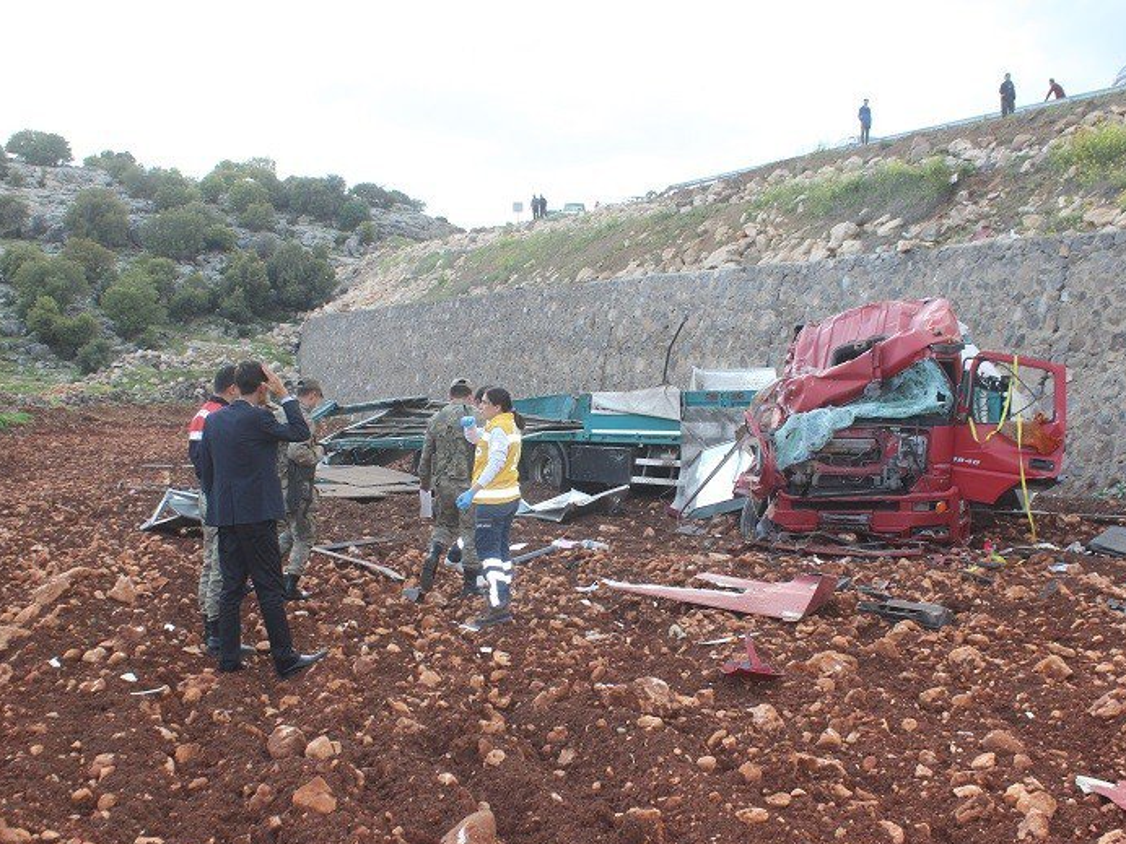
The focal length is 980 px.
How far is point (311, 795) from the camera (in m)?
3.929
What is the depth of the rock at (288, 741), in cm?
451.6
